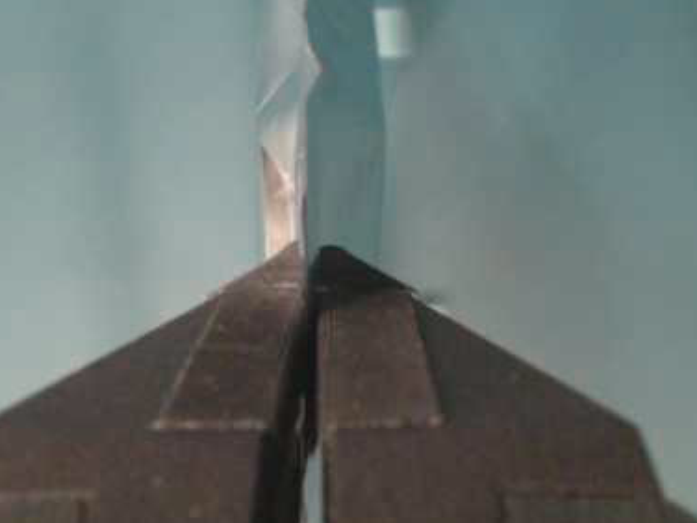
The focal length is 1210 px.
From the lens, the surface at (62, 19) is about 0.336 m away.
The nearer to the camera, of the surface at (499, 382) and the surface at (162, 188), is the surface at (499, 382).
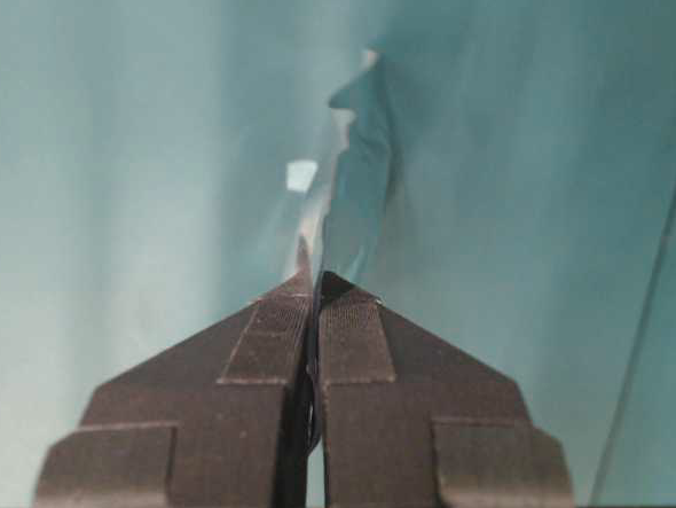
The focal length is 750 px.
From the lens, the surface at (92, 482) is about 0.077 m away.
The nearer to the camera, of the surface at (223, 415) and the surface at (526, 69), is the surface at (223, 415).
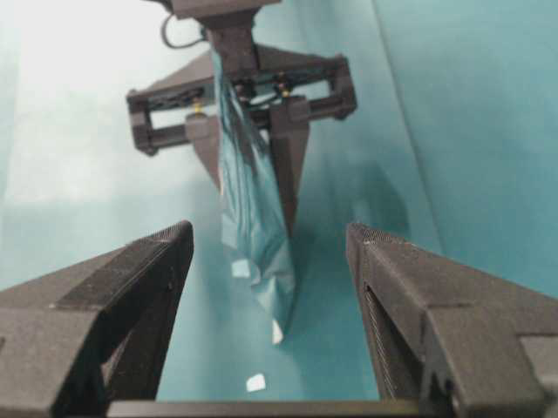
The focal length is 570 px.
From the lens, the bag located at (254, 209) is about 0.277 m away.
The nearer to the camera, of the surface at (269, 332) and the surface at (360, 151), is the surface at (269, 332).
